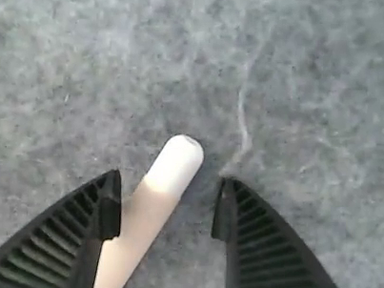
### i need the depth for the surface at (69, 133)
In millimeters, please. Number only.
143

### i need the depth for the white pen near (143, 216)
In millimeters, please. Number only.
136

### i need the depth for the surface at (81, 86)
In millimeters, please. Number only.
140

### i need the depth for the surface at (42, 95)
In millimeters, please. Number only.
142

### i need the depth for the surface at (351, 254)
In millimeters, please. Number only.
134

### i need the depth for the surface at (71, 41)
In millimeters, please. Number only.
138

